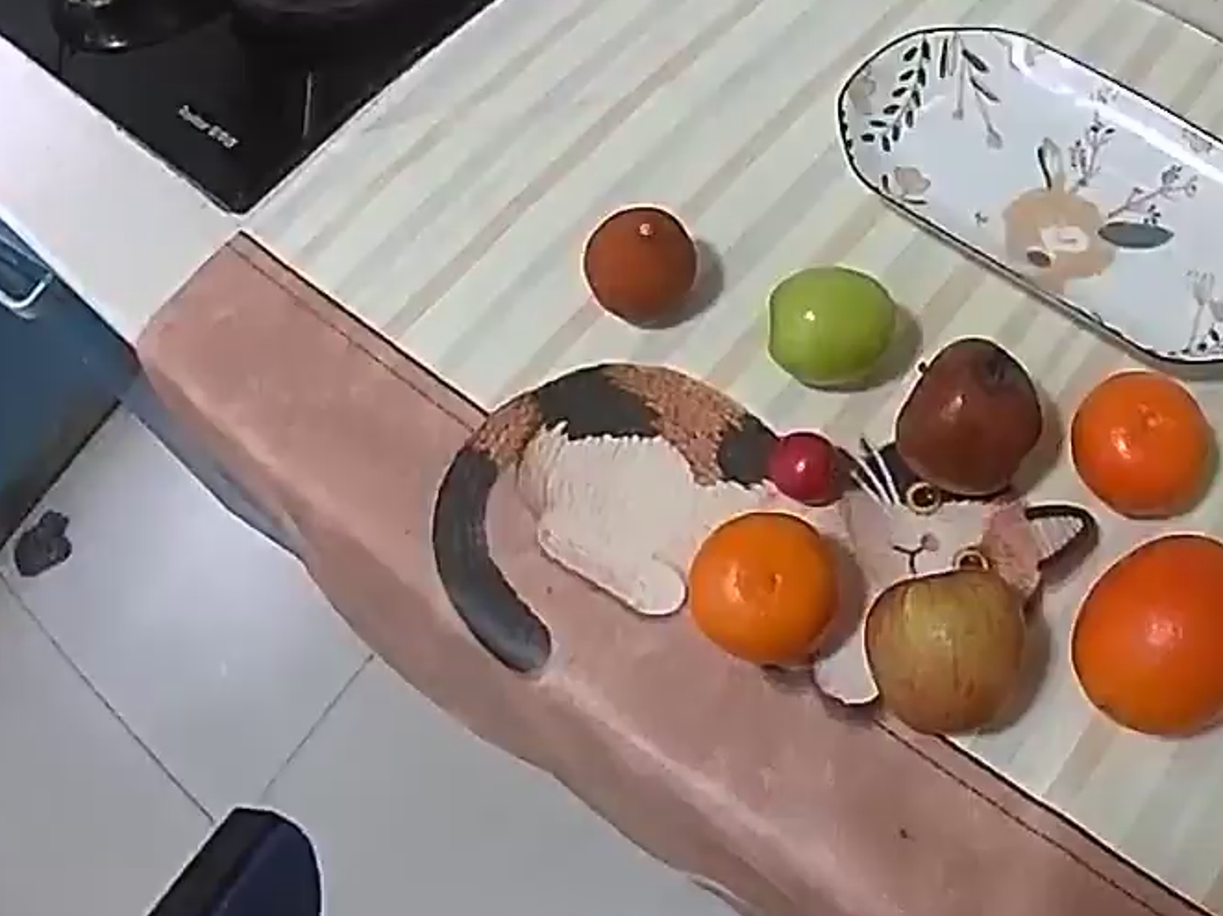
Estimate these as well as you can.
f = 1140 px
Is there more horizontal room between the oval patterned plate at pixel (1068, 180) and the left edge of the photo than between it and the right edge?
Yes

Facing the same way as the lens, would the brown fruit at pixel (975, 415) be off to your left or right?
Right

